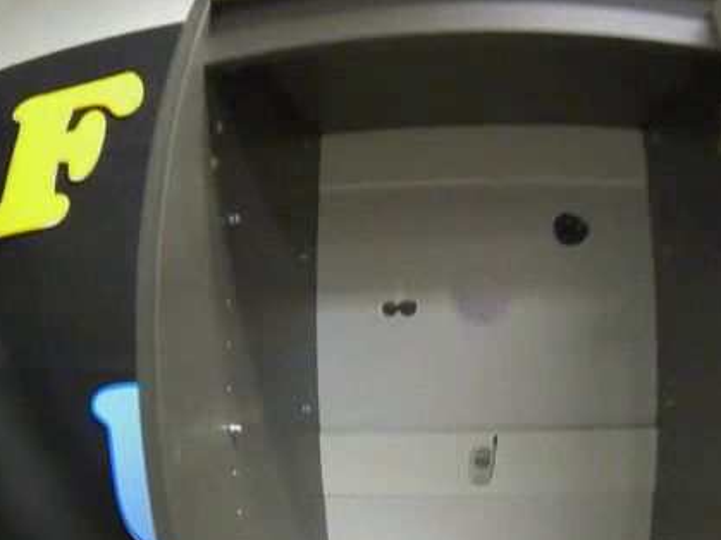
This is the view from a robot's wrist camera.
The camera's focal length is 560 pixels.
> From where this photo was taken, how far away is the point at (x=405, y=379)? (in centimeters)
54.4 cm.
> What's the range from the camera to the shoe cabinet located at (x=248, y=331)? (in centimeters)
41.7 cm.
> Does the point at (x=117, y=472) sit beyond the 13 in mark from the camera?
Yes.
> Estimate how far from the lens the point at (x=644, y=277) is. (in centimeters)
51.4 cm.
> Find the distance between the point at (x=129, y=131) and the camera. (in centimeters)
79.9 cm.
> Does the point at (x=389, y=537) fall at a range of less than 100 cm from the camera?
Yes.
